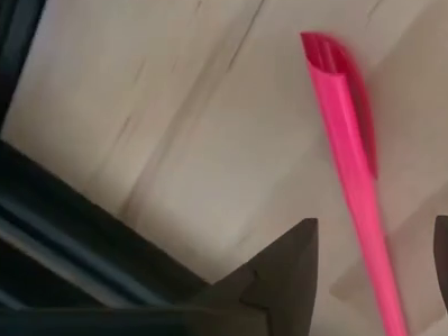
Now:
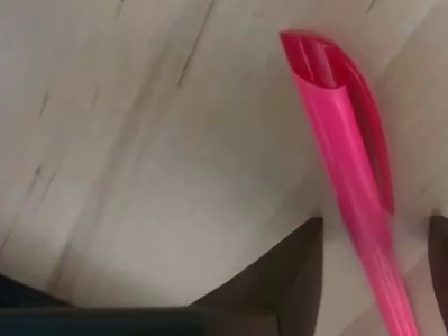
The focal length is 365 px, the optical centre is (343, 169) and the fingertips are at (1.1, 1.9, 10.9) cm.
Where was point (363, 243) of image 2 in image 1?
[354, 206]
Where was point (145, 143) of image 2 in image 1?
[200, 112]
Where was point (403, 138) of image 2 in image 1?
[391, 117]
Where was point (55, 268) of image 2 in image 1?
[125, 201]
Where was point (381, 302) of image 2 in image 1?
[367, 261]
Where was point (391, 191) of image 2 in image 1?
[377, 160]
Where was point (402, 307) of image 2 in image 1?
[385, 267]
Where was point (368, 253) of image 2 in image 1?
[358, 215]
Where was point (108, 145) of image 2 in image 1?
[174, 111]
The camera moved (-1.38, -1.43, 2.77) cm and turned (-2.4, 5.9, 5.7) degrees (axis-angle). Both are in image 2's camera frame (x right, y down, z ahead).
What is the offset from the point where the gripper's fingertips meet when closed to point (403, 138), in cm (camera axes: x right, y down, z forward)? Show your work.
Same point in image 1: (391, 117)
Lens distortion: small
With the camera's turn undone = (391, 117) rotated by (2.4, -5.9, -5.7) degrees = (347, 99)
Shift in x = 347 - 403 = -56 px
Pixels from centre = 347 - 343 = 4 px
Depth = (focal length * move right - pixels from centre * move ahead) / shift = (365 * (-1.38) - 4 * 2.77) / (-56) = (-503.7 - 11.08) / (-56) = -514.78 / (-56) = 9.2 cm
Right of the camera = (x - centre x) * depth / focal length = (403 - 343) * 9.2 / 365 = 1.5 cm
Down from the camera = (y - centre y) * depth / focal length = (138 - 169) * 9.2 / 365 = -0.8 cm
Offset = (right, down, depth) - fingertips = (1.5, -0.8, 9.2) - (1.1, 1.9, 10.9) = (0.4, -2.7, -1.7) cm
Is that point where the fingertips would close? no
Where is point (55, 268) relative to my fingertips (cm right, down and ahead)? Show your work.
Same point in image 1: (125, 201)
Lens distortion: small
With the camera's turn undone = (125, 201) rotated by (2.4, -5.9, -5.7) degrees = (76, 212)
Shift in y = 212 - 268 = -56 px
Pixels from centre = 212 - 169 = 43 px
Depth = (focal length * move down - pixels from centre * move ahead) / shift = (365 * (-1.43) - 43 * 2.77) / (-56) = (-521.95 - 119.11) / (-56) = -641.06 / (-56) = 11.4 cm
Right of the camera = (x - centre x) * depth / focal length = (55 - 343) * 11.4 / 365 = -9.0 cm
Down from the camera = (y - centre y) * depth / focal length = (268 - 169) * 11.4 / 365 = 3.1 cm
Offset = (right, down, depth) - fingertips = (-9.0, 3.1, 11.4) - (1.1, 1.9, 10.9) = (-10.1, 1.2, 0.5) cm
Is that point where the fingertips would close? no
